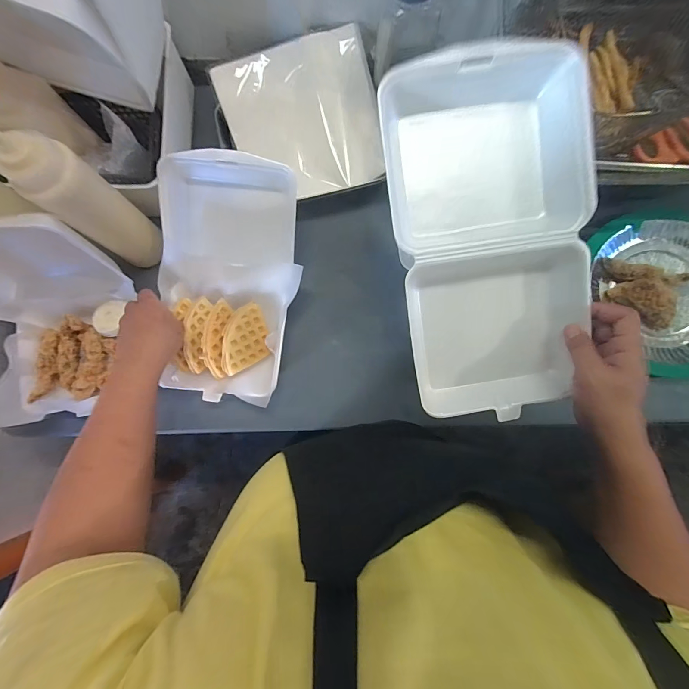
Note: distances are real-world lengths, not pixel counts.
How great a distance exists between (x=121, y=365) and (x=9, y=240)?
29.0cm

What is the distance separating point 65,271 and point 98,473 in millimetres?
377

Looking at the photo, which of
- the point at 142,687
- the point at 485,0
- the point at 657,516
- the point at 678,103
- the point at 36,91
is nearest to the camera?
the point at 142,687

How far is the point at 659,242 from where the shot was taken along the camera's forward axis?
536mm

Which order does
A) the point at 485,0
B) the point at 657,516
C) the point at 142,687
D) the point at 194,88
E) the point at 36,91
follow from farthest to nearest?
1. the point at 194,88
2. the point at 485,0
3. the point at 36,91
4. the point at 657,516
5. the point at 142,687

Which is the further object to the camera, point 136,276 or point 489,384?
point 136,276

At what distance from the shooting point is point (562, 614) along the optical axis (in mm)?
188

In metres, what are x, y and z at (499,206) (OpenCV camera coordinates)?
(0.164, -0.146, 0.361)

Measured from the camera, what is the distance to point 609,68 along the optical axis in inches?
17.98

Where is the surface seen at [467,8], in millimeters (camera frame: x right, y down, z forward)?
(178, -486, 494)

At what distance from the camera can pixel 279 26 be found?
1.680ft

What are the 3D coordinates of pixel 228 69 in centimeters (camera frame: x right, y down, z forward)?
(-17.9, -42.4, 52.8)

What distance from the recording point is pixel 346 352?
1.935 feet

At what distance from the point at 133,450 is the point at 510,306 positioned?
0.424 metres

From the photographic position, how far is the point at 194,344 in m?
0.500

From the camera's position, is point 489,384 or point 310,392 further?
point 310,392

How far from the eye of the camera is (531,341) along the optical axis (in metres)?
0.389

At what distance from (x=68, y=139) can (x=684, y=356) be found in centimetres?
92.0

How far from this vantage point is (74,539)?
275mm

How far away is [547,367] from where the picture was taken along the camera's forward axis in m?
0.386

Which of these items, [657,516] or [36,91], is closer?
[657,516]

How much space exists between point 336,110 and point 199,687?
641 mm

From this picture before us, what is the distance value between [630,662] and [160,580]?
0.271m
